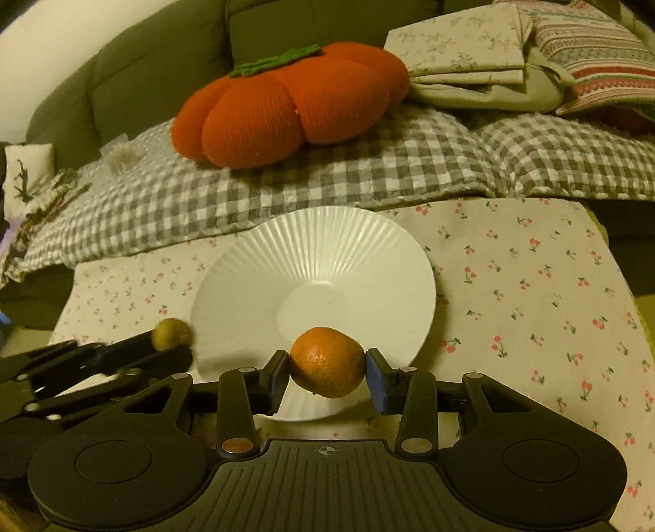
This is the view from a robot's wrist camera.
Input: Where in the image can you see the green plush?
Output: I can't see the green plush here.
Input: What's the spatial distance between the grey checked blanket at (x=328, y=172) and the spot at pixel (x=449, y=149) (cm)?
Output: 16.0 cm
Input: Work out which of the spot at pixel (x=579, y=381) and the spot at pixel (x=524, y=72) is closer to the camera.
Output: The spot at pixel (x=579, y=381)
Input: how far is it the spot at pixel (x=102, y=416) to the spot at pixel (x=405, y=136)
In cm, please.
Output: 41.6 cm
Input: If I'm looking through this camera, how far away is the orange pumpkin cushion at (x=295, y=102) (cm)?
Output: 30.5 cm
